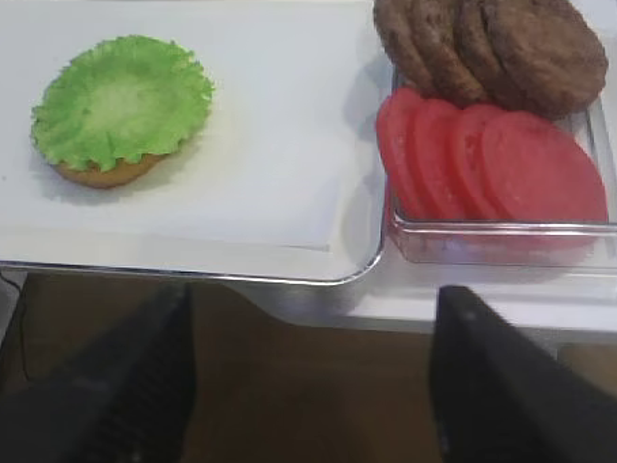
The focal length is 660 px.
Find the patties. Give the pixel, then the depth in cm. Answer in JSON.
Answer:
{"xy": [494, 34], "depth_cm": 36.1}

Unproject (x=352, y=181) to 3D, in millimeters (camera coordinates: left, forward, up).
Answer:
(-27, 397, 30)

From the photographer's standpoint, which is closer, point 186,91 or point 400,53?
point 400,53

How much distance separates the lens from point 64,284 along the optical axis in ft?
4.379

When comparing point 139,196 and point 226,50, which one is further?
point 226,50

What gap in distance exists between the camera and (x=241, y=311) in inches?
50.20

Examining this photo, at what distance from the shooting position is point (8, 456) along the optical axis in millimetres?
64

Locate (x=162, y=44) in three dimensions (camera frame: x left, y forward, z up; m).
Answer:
(0.099, 0.444, 0.127)

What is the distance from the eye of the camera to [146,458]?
3.72 inches

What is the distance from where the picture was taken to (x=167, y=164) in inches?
16.45

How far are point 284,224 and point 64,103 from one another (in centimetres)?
16.9

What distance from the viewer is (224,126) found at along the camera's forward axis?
42.9 cm

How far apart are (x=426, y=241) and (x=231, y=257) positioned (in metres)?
0.110

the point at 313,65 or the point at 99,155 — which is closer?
the point at 99,155

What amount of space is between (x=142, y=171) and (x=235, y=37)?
0.130 metres

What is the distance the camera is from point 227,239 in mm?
386

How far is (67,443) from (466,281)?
0.311m

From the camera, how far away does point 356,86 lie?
436 mm
